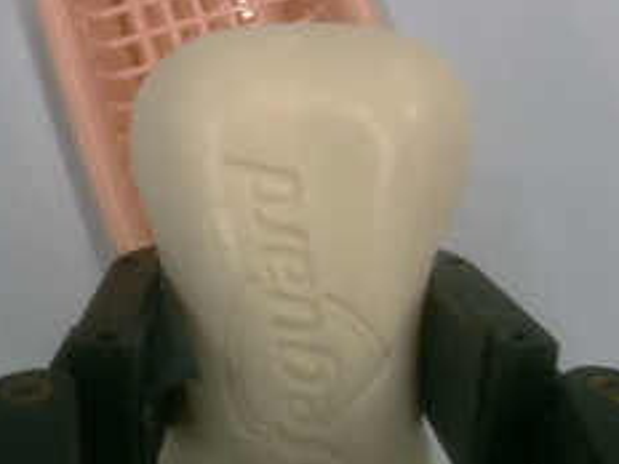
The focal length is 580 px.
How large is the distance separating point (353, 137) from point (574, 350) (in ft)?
0.451

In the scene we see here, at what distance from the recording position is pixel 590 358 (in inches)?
7.39

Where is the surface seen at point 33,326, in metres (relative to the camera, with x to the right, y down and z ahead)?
(-0.079, 0.027, 0.157)

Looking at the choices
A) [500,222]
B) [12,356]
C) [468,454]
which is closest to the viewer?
[468,454]

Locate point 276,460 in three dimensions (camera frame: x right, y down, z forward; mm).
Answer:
(-5, 32, 80)

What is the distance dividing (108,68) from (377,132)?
4.21 inches

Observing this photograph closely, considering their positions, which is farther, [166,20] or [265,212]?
[166,20]

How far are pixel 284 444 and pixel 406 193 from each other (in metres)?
0.039

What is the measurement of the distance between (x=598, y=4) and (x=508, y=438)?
0.178 metres

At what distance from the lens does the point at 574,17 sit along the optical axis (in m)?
0.204

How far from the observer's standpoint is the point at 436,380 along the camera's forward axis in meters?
0.088

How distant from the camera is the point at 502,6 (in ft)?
0.654

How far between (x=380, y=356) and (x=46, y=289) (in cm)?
11.5

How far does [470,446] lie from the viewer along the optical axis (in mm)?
77

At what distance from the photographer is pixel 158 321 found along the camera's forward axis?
0.273 ft

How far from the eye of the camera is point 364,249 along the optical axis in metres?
0.083

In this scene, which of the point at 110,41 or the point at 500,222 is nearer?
the point at 110,41

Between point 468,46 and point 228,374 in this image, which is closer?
point 228,374

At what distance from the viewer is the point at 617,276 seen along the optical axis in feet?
0.634

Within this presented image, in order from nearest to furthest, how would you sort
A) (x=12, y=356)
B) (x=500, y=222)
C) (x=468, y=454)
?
(x=468, y=454) → (x=12, y=356) → (x=500, y=222)

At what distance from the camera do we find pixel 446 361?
8.4 cm

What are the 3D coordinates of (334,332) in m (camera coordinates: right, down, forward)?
(0.003, 0.014, 0.082)
